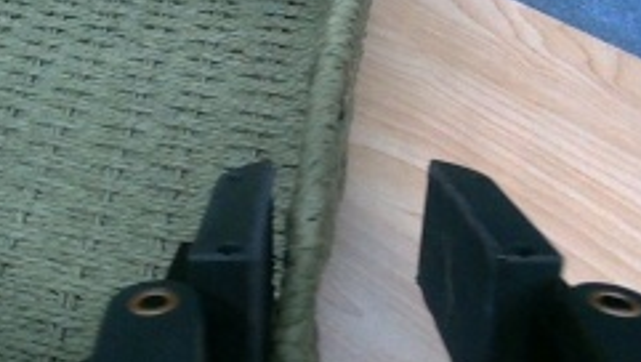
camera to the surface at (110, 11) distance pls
0.275 metres.

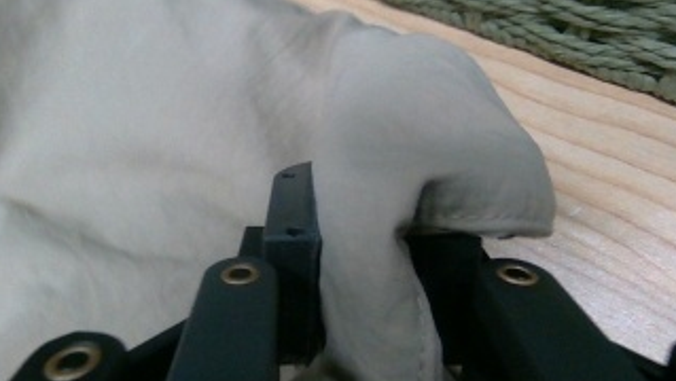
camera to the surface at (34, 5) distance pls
0.147 metres.

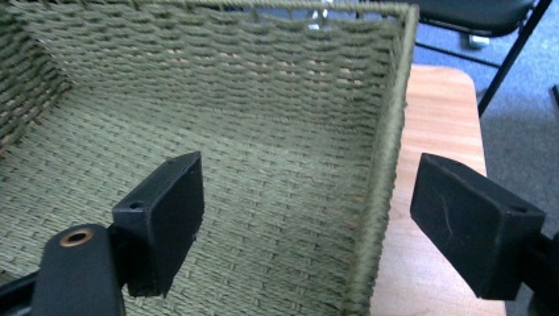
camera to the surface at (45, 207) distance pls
0.259 metres.

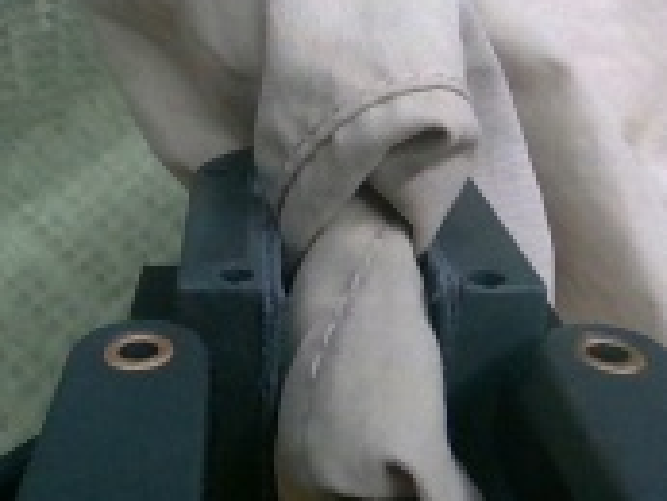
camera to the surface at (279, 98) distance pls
0.090 metres.

